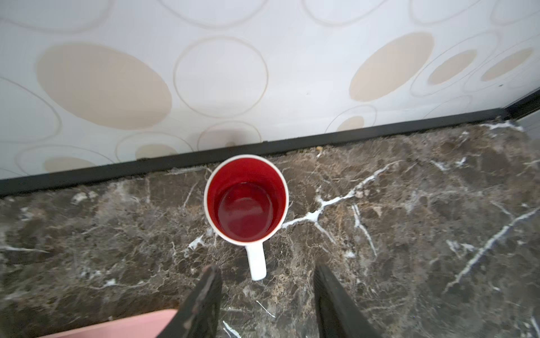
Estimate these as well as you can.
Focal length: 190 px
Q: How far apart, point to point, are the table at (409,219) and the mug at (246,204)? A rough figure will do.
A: 248 millimeters
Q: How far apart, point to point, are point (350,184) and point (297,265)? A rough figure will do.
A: 141 millimeters
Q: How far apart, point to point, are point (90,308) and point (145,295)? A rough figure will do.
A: 54 millimeters
